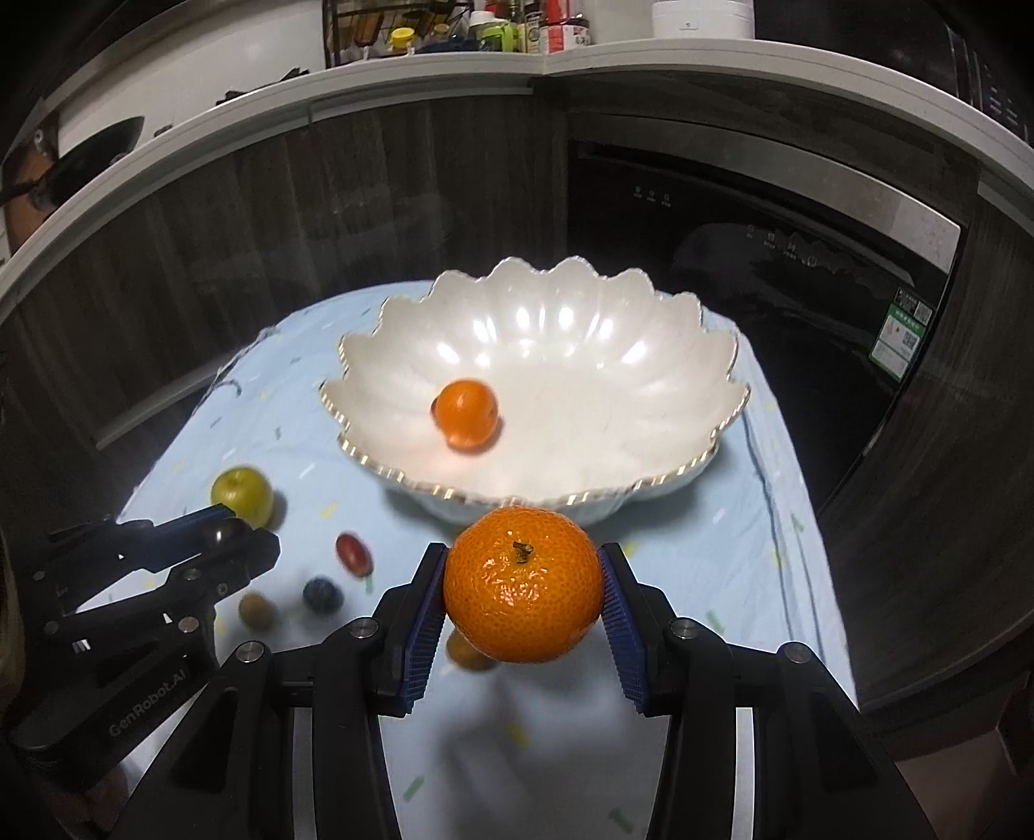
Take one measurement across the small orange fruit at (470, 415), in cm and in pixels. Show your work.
Physical size ≈ 4.2 cm
Endpoints: (437, 427), (498, 406)
Size in the image = √((498 - 437)² + (427 - 406)²) = 65 px
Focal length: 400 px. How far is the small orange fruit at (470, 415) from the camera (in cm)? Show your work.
Distance = focal length · physical size / size in the image = 400 · 4.2 / 65 = 25.8 cm
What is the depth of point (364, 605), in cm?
19.8
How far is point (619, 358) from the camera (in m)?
0.32
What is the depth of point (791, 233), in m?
0.30
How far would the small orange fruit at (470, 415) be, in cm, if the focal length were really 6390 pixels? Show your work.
Distance = focal length · physical size / size in the image = 6390 · 4.2 / 65 = 412.9 cm
